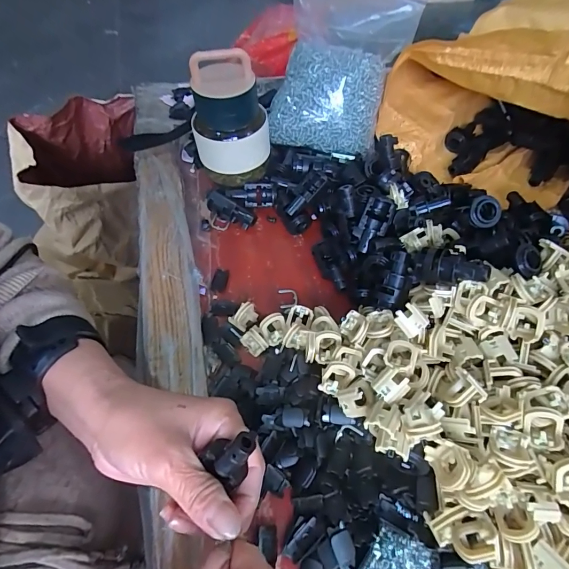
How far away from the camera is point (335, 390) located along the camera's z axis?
0.281 meters

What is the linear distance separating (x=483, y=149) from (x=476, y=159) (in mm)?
25

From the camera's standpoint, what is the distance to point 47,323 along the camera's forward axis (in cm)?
24.8

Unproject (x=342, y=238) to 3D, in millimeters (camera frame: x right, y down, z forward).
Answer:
(57, -46, 358)

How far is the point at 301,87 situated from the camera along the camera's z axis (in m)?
0.397

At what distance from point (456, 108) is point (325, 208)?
0.838 ft

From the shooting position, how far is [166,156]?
1.376 feet

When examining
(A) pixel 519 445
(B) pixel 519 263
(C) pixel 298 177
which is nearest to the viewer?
(A) pixel 519 445

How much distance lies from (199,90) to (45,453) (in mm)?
307

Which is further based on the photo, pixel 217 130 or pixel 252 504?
pixel 217 130

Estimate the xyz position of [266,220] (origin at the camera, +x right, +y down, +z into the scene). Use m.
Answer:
(-0.019, -0.069, 0.398)

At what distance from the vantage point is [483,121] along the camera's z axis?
486mm

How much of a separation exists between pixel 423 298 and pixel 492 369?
2.84 inches

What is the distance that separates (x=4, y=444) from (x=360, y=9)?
0.522 metres

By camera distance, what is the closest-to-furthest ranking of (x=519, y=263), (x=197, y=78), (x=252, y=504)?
(x=252, y=504), (x=519, y=263), (x=197, y=78)

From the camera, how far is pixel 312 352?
294 millimetres

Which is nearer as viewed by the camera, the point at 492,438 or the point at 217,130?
the point at 492,438

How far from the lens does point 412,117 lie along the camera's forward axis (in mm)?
456

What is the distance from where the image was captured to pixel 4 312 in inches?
9.83

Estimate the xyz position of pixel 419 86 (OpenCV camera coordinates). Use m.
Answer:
(0.178, -0.262, 0.470)

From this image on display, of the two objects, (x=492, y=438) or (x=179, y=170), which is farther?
(x=179, y=170)

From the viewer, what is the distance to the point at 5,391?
24.9 centimetres

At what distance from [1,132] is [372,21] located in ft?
6.168
